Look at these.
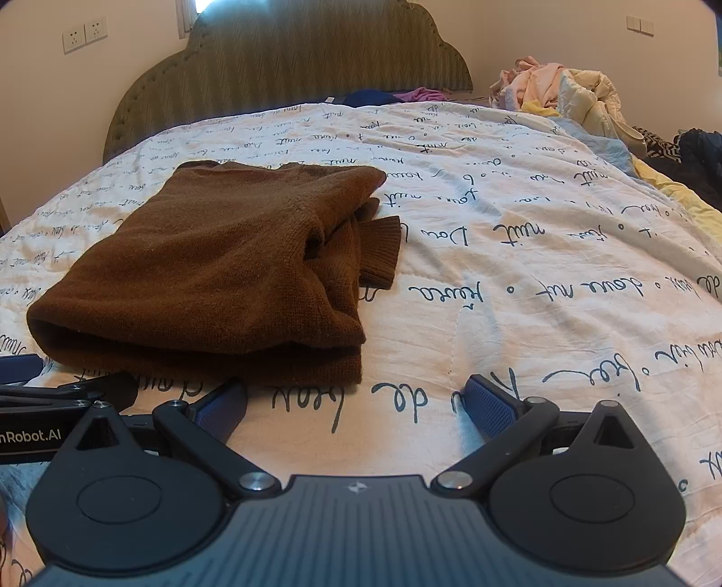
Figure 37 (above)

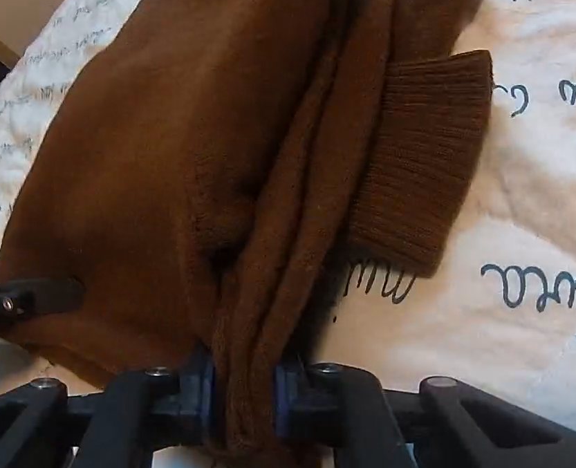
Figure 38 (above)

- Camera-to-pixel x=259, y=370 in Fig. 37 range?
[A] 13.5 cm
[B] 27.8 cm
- [A]
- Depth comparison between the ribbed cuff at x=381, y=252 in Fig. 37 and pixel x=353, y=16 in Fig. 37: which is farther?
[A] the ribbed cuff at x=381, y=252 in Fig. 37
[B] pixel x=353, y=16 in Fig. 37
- [B]
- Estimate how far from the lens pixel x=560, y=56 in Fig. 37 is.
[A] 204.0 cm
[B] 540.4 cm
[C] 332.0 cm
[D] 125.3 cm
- [D]
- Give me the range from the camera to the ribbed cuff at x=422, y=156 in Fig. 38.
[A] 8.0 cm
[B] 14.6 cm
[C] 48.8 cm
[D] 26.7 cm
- [B]
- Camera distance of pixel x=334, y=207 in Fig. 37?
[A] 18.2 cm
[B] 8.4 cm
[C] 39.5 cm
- [A]
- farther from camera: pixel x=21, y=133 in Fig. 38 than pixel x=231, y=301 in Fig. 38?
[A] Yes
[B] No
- [A]
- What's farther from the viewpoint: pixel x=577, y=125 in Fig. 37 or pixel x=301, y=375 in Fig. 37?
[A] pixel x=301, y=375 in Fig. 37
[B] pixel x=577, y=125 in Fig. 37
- [B]
